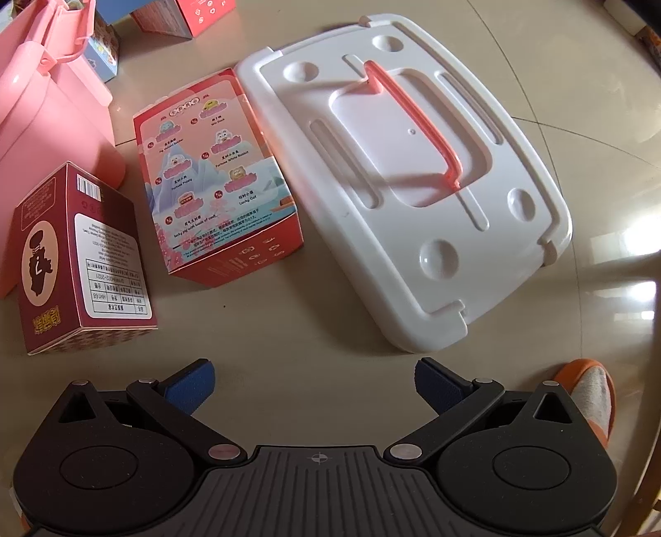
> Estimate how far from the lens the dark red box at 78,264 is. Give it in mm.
132 millimeters
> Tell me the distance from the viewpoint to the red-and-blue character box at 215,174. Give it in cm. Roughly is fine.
14 centimeters
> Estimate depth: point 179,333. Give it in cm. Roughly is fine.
21 centimeters
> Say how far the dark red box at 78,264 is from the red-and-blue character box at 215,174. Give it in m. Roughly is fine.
0.09 meters
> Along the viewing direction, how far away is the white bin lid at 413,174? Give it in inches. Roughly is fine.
8 inches
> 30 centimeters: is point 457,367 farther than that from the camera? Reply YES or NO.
NO
